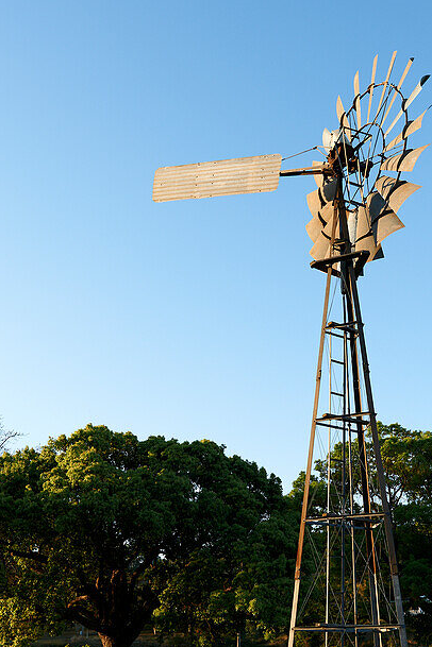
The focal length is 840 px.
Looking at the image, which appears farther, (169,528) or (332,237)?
(169,528)

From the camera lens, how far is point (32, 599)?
2628cm

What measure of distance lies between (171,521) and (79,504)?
2952 millimetres

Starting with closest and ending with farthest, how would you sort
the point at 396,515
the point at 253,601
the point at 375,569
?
the point at 375,569
the point at 253,601
the point at 396,515

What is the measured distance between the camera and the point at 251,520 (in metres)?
28.1

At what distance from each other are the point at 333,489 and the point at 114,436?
814 cm

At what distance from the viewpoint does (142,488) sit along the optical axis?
2726 centimetres

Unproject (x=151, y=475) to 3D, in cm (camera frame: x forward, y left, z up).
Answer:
(2844, 217, -517)

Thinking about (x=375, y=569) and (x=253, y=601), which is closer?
(x=375, y=569)

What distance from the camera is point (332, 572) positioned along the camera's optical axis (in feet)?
96.2

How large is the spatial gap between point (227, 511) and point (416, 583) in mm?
6896

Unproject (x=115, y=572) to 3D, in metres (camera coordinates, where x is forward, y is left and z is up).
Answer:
(28.09, 3.38, -8.39)

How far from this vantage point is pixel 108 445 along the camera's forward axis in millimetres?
29967

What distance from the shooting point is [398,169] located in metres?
14.3

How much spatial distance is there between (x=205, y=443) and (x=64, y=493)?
603 cm

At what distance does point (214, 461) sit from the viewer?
30.0m

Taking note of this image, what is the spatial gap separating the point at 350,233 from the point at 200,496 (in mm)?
15778

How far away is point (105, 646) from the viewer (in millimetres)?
27165

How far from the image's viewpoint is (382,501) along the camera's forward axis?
13.0m

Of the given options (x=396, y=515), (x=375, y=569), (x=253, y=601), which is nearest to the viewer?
(x=375, y=569)

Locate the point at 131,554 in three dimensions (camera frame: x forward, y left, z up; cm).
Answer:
(2793, 283, -773)

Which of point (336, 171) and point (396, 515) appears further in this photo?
point (396, 515)

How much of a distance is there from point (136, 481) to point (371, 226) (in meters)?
15.6
